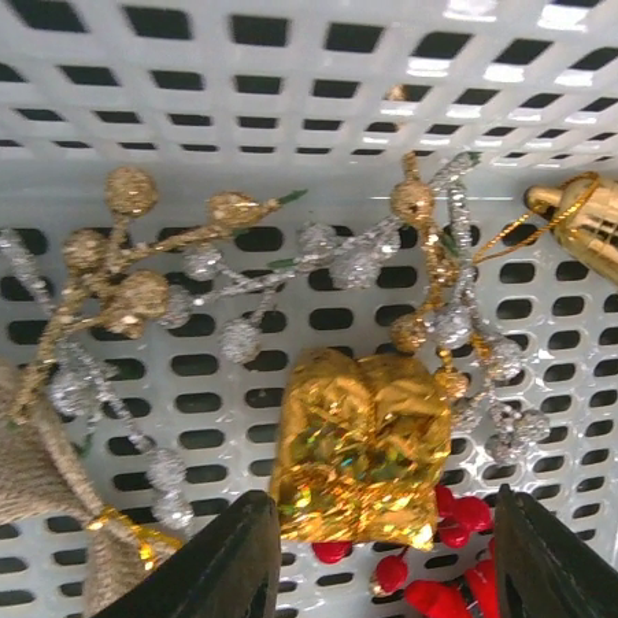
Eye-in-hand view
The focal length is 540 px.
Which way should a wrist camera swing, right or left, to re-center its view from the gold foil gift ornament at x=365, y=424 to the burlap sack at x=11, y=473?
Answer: left
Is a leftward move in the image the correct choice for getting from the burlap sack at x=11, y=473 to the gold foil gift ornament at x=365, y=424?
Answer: no
